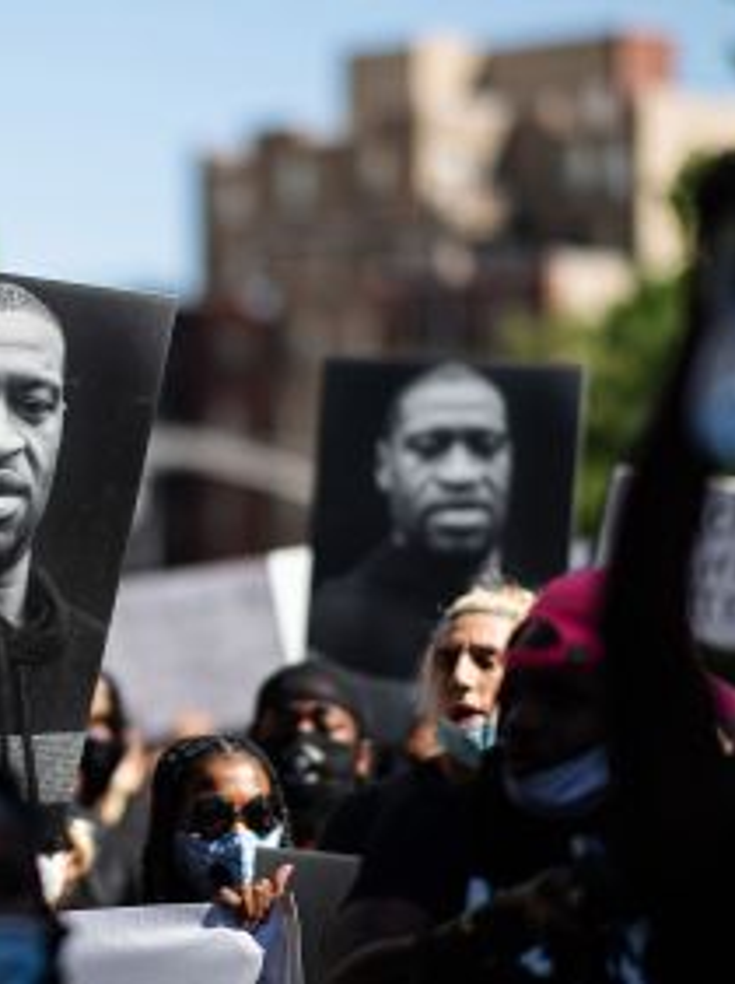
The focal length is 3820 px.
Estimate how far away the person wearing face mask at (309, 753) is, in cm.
808.6
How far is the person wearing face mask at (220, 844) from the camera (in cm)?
643.0
